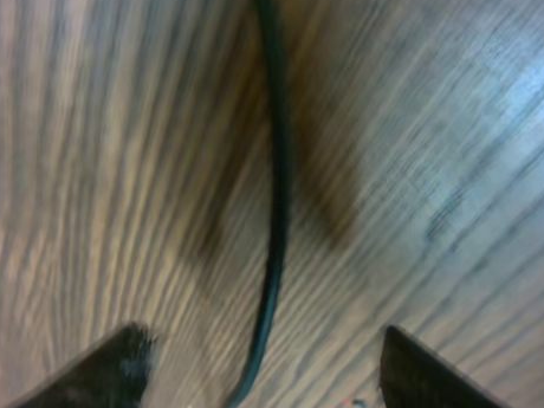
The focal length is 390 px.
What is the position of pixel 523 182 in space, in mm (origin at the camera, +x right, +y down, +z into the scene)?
(62, -5, 94)

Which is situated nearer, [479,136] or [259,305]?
[479,136]

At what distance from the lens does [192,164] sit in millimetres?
100

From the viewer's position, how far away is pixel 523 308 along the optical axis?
0.389 feet

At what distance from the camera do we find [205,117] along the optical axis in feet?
0.301

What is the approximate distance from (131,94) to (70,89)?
0.015 metres

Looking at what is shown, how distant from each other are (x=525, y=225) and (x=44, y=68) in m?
0.126

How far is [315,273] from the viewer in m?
0.118

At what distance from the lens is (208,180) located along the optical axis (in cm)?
10.2

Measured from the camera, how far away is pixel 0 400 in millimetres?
193

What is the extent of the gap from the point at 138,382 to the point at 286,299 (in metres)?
0.055

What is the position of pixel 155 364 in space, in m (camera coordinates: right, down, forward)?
(-0.048, 0.067, 0.158)

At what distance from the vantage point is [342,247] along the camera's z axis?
0.365 ft

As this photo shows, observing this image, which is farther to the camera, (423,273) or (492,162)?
(423,273)

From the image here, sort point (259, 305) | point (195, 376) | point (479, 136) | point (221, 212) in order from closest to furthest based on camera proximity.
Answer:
1. point (479, 136)
2. point (221, 212)
3. point (259, 305)
4. point (195, 376)

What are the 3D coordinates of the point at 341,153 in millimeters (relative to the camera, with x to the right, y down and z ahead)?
(17, -12, 94)

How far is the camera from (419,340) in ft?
0.434

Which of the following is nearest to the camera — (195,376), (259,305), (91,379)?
(91,379)

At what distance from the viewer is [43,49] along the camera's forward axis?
8.6 cm

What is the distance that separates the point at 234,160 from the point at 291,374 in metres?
0.097

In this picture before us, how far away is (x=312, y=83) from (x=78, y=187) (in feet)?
0.233

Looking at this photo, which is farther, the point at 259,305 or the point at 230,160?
the point at 259,305
